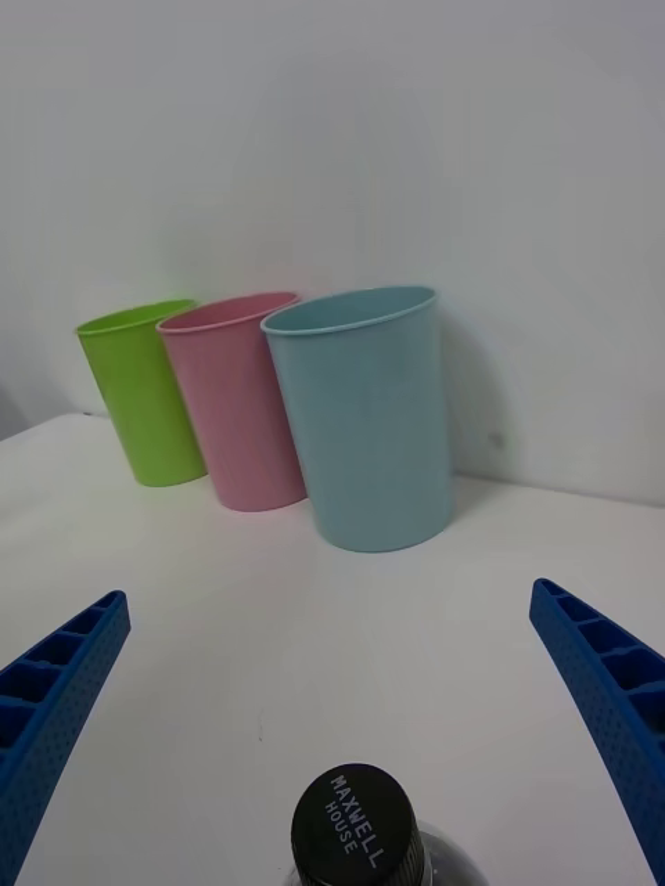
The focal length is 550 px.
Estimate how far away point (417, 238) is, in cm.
53.2
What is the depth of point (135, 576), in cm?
55.5
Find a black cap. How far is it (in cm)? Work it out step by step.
Location: (355, 827)
Edge pixels: (291, 825), (417, 825)
Size in the image = 417 - 291 = 126 px
Physical size ≈ 2.9 cm
Depth = focal length · physical size / size in the image = 550 · 2.9 / 126 = 12.7 cm
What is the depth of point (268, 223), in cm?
63.3
